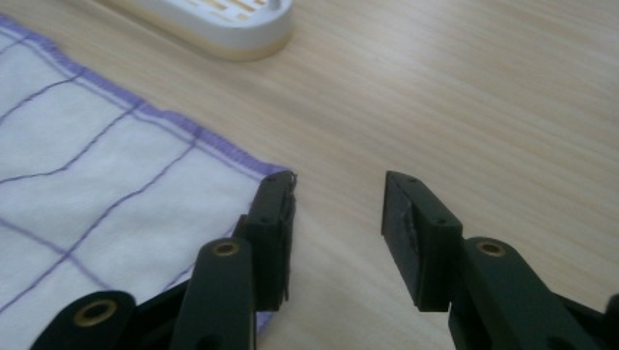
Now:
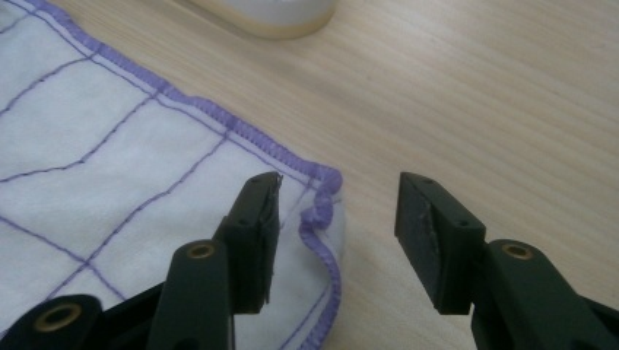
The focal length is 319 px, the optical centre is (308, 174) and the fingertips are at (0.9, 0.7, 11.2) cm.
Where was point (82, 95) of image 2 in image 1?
[65, 111]
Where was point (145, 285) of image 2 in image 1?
[118, 271]
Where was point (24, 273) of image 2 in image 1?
[10, 265]
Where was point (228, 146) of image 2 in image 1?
[195, 152]
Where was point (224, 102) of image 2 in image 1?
[192, 115]
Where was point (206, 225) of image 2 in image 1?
[175, 218]
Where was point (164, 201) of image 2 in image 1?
[137, 199]
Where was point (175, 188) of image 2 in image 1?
[148, 188]
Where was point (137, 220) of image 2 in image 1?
[113, 215]
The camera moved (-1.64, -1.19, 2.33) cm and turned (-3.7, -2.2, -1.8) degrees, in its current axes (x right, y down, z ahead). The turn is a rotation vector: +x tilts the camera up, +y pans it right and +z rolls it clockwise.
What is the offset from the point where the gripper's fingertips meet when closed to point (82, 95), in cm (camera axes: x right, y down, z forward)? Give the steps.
In image 1: (65, 111)
Lens distortion: small
Without the rotation = (65, 111) rotated by (3.7, 2.2, 1.8) degrees = (83, 84)
Disparity in y = 84 - 95 = -11 px
Pixels from centre = 84 - 174 = -90 px
Depth = (focal length * move down - pixels from centre * move ahead) / disparity = (319 * (-1.19) - (-90) * 2.33) / (-11) = (-379.61 - (-209.7)) / (-11) = -169.91 / (-11) = 15.4 cm
Right of the camera = (x - centre x) * depth / focal length = (82 - 308) * 15.4 / 319 = -10.9 cm
Down from the camera = (y - centre y) * depth / focal length = (95 - 174) * 15.4 / 319 = -3.8 cm
Offset = (right, down, depth) - fingertips = (-10.9, -3.8, 15.4) - (0.9, 0.7, 11.2) = (-11.8, -4.5, 4.2) cm
Between the fingers? no
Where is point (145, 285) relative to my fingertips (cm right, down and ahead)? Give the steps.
In image 1: (118, 271)
Lens distortion: small
Without the rotation = (118, 271) rotated by (3.7, 2.2, 1.8) degrees = (135, 242)
Disparity in y = 242 - 285 = -43 px
Pixels from centre = 242 - 174 = 68 px
Depth = (focal length * move down - pixels from centre * move ahead) / disparity = (319 * (-1.19) - 68 * 2.33) / (-43) = (-379.61 - 158.44) / (-43) = -538.05 / (-43) = 12.5 cm
Right of the camera = (x - centre x) * depth / focal length = (145 - 308) * 12.5 / 319 = -6.4 cm
Down from the camera = (y - centre y) * depth / focal length = (285 - 174) * 12.5 / 319 = 4.3 cm
Offset = (right, down, depth) - fingertips = (-6.4, 4.3, 12.5) - (0.9, 0.7, 11.2) = (-7.3, 3.6, 1.3) cm
Between the fingers? no
